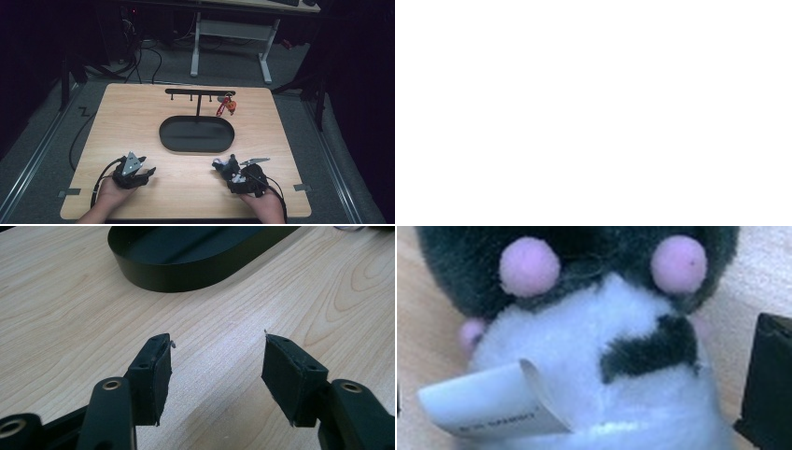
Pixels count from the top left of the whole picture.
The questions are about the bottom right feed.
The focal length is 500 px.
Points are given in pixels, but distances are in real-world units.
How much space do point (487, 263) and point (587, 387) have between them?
3.1 cm

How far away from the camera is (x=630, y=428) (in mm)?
81

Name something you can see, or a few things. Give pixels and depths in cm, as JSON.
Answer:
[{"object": "small plush toy", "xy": [583, 268], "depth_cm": 8.9}]

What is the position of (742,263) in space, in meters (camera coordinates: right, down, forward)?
(0.038, -0.020, 0.136)

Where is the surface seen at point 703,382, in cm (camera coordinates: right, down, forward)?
(1.7, 0.7, 8.1)

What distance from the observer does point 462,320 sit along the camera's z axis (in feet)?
0.437

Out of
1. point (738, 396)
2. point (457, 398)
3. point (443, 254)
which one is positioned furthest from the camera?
point (738, 396)

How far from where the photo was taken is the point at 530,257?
8.5 cm

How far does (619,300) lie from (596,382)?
0.62 inches

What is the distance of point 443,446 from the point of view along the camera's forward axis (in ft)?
0.419

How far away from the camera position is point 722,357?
0.132 metres

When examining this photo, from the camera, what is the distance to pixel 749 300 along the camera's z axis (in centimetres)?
13.5

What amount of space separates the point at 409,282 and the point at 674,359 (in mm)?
84

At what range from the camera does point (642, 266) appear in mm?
91

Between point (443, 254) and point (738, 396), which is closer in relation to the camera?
point (443, 254)

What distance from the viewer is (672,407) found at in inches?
3.28

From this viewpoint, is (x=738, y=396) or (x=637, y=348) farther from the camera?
(x=738, y=396)

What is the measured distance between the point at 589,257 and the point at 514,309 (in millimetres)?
17
